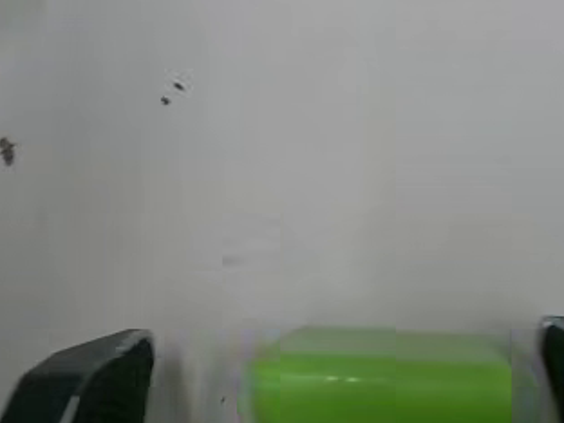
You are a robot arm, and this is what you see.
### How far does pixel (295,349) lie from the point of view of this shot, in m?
0.089m

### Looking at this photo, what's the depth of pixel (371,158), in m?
0.125m

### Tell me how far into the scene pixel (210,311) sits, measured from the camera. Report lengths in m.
0.113m

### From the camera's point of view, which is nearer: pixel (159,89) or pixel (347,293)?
pixel (347,293)

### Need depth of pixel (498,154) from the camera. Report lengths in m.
0.122m

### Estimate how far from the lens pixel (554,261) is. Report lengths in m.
0.109m

